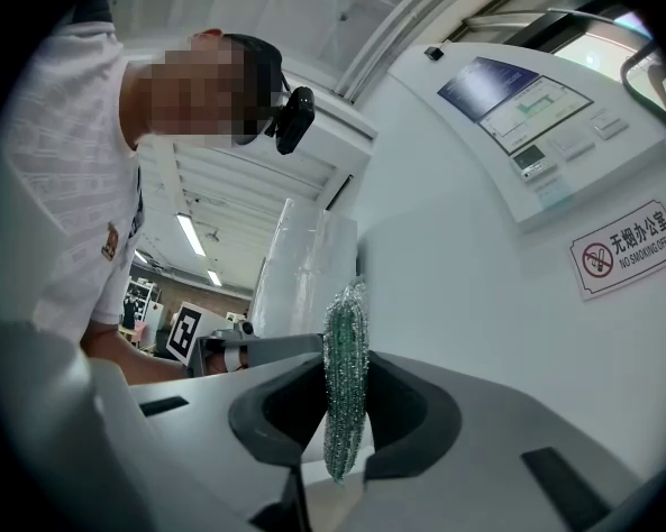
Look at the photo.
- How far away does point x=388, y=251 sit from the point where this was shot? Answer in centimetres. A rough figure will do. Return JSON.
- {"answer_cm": 66}
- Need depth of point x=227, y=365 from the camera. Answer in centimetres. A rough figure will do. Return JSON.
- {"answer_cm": 15}
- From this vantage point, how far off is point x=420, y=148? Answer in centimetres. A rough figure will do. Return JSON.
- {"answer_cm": 64}
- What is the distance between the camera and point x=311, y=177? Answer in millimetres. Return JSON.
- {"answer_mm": 1674}
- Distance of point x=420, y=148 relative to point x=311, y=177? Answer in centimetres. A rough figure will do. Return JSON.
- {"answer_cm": 127}
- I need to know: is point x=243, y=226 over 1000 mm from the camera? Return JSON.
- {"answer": true}
